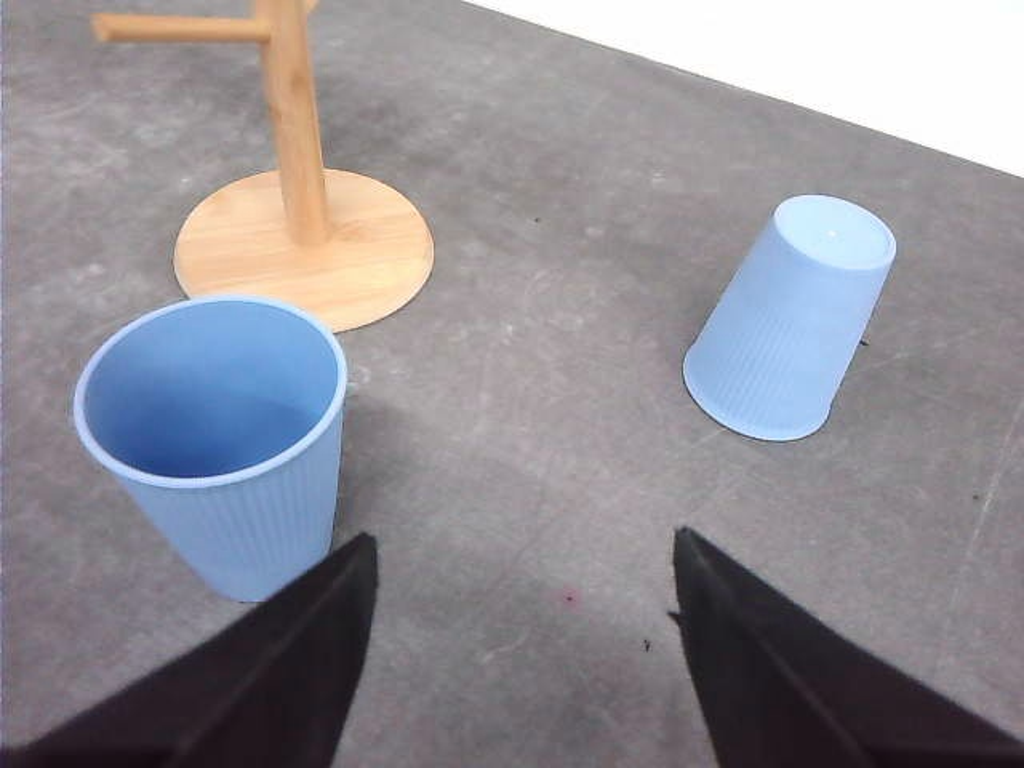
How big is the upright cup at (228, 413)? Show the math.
Actual span ~ 10.8 cm
Opposite edges: (142, 317), (332, 529)
Span in pixels = sqrt((332 - 142)**2 + (529 - 317)**2) = 285 px
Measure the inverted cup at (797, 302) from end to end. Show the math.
Actual span ~ 12.7 cm
Opposite edges: (733, 431), (848, 202)
Span in pixels = sqrt((848 - 733)**2 + (431 - 202)**2) = 256 px
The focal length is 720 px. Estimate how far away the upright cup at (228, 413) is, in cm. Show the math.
Distance from the camera = focal length * actual span / span in pixels = 720 * 10.8 / 285 = 27.3 cm
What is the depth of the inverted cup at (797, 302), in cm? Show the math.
Distance from the camera = focal length * actual span / span in pixels = 720 * 12.7 / 256 = 35.7 cm
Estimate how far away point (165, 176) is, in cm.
48.4
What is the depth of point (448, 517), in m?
0.336
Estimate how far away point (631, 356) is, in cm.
41.9
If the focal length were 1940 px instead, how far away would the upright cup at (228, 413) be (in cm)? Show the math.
Distance from the camera = focal length * actual span / span in pixels = 1940 * 10.8 / 285 = 73.5 cm
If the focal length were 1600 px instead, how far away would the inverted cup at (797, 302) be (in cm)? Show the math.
Distance from the camera = focal length * actual span / span in pixels = 1600 * 12.7 / 256 = 79.4 cm
